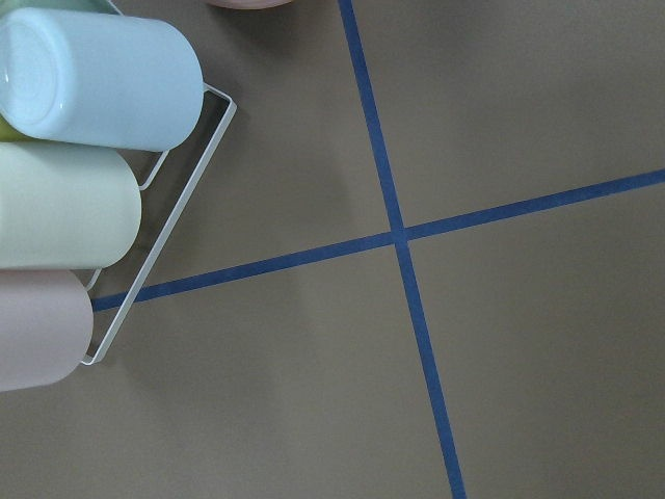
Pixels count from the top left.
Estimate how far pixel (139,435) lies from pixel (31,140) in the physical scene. 9.1 inches
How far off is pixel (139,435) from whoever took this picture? 14.5 inches
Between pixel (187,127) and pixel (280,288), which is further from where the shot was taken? pixel (280,288)
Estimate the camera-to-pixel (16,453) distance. 14.7 inches
